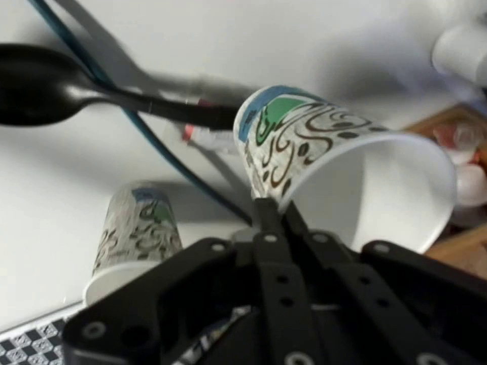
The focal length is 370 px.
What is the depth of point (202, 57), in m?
0.294
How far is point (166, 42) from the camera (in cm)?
28.3
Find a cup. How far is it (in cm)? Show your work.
Location: (363, 175)
Opposite edges: (234, 134), (448, 217)
Size in pixels = sqrt((448 - 234)^2 + (217 - 134)^2) = 230 px
Physical size: about 12.2 cm
Depth = focal length * physical size / size in pixels = 370 * 12.2 / 230 = 19.6 cm
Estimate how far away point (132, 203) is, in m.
0.336
